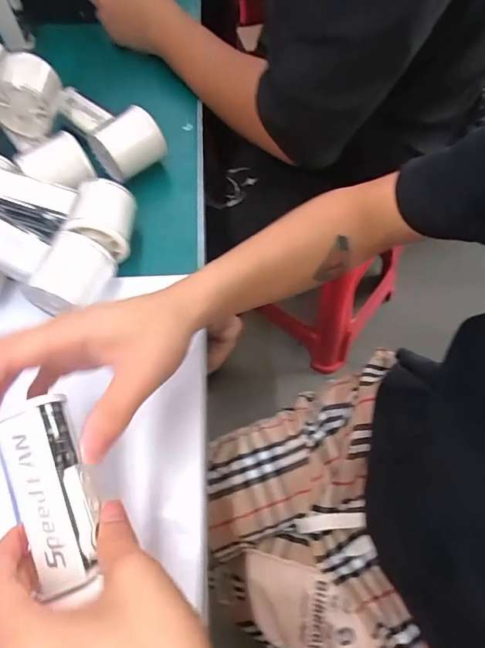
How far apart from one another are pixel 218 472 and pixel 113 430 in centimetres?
22.0

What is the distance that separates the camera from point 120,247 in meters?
0.388

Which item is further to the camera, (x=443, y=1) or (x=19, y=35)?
(x=19, y=35)

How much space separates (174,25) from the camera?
1.643 feet

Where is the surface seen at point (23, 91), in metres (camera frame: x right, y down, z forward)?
(-0.203, -0.215, 0.402)

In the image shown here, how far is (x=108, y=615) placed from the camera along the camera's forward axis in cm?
17.9

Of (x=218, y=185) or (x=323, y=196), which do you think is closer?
(x=323, y=196)

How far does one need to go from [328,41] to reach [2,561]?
0.451 m

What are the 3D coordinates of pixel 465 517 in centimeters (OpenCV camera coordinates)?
(16.3, 14.1, 31.7)

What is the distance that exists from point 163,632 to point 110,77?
25.07 inches

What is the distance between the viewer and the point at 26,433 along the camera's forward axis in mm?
239

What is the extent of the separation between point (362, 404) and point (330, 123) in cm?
29.1

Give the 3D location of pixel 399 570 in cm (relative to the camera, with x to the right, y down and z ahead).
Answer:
(14.8, 23.1, 40.8)

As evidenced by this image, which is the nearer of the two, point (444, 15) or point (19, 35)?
point (444, 15)

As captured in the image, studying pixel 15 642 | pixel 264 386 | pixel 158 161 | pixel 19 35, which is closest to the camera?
pixel 15 642

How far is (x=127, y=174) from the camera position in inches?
17.78

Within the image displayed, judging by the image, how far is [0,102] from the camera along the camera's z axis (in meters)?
0.413

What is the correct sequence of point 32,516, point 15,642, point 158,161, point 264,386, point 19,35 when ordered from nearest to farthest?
1. point 15,642
2. point 32,516
3. point 158,161
4. point 19,35
5. point 264,386

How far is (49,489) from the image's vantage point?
9.20 inches

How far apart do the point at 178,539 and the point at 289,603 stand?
20.5cm

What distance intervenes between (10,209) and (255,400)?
88.8cm

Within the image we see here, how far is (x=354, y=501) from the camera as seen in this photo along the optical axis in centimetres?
43.5

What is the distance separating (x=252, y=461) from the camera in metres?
0.437
